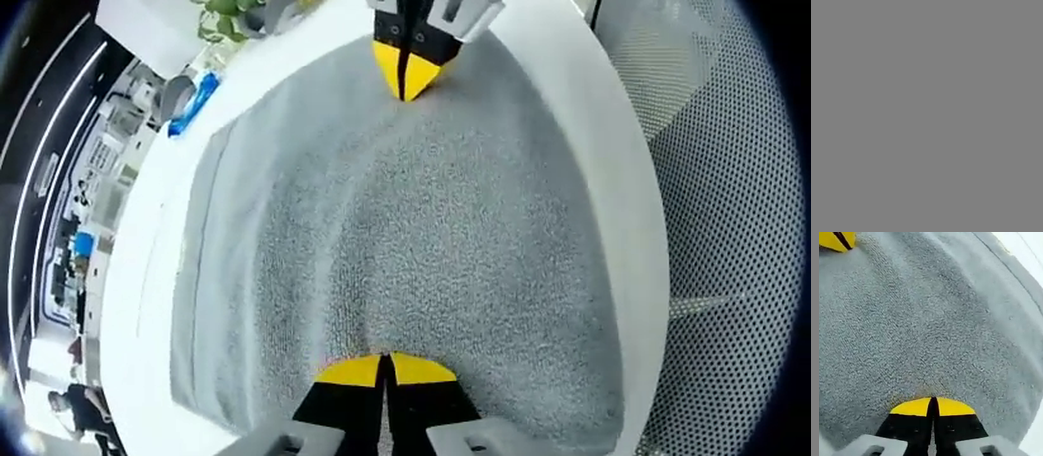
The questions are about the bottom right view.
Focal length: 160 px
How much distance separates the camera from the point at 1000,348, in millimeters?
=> Roughly 157 mm from the viewpoint.
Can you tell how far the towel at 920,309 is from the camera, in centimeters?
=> Around 13.7 cm.
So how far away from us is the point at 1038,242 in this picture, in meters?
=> 0.366 m from the camera.
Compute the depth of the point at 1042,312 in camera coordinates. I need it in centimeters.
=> The point at 1042,312 sits about 22.3 cm away.
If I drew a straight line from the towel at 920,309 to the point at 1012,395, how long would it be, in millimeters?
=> approx 129 mm
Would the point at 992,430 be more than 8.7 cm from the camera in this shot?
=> yes
